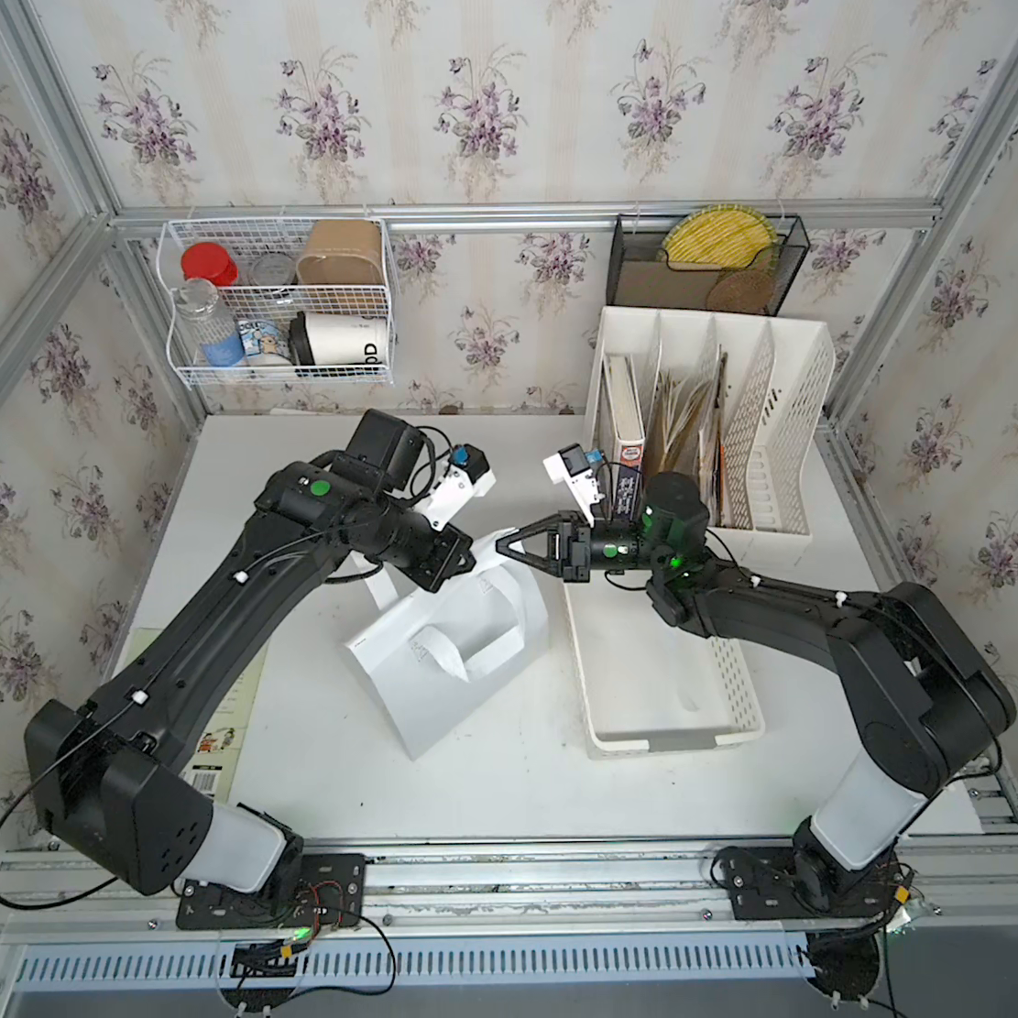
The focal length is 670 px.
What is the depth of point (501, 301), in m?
1.107
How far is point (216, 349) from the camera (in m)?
0.922
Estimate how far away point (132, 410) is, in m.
1.057
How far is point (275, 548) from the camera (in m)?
0.492
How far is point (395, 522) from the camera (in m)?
0.624
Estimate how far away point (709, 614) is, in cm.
65.9
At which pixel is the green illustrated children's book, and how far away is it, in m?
(220, 735), 0.856 m
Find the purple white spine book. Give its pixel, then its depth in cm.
(623, 394), 90.8 cm
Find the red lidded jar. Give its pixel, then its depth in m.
(203, 259), 0.932 m
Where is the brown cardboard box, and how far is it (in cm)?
(336, 252), 88.8 cm
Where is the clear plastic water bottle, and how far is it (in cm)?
(213, 327), 93.2 cm
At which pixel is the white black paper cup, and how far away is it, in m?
(313, 339), 0.928 m
